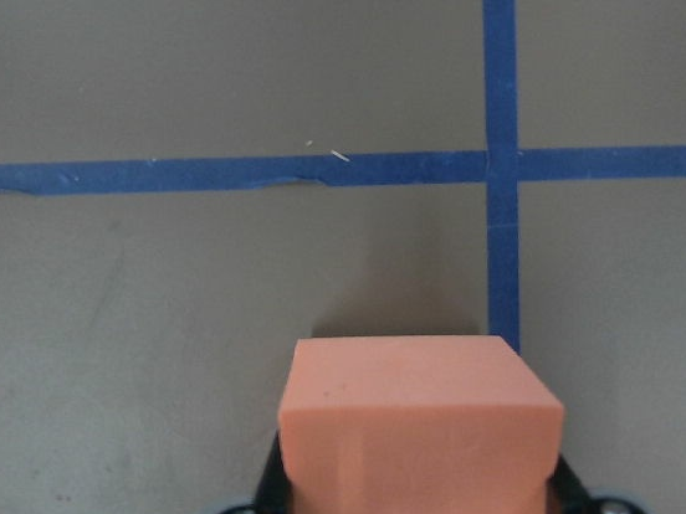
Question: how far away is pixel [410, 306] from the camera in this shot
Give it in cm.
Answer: About 18 cm.

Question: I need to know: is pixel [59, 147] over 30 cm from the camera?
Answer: No.

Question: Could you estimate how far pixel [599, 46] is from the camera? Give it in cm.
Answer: About 17 cm.

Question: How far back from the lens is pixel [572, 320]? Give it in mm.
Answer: About 181 mm.

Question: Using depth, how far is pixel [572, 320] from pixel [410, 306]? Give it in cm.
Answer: About 5 cm.

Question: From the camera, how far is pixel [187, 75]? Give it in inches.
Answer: About 7 in.

